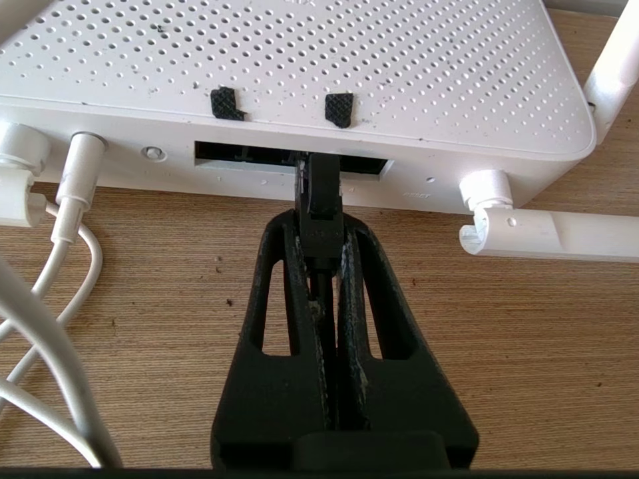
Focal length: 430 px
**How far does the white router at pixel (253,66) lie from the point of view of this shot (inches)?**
About 4.5 inches.

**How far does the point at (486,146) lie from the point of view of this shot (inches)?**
About 4.7 inches.

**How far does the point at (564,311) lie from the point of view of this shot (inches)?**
About 6.1 inches.

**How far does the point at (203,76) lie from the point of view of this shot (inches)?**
About 4.3 inches.

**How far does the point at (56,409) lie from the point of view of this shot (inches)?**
About 4.2 inches.

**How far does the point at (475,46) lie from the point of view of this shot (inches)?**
About 5.2 inches.

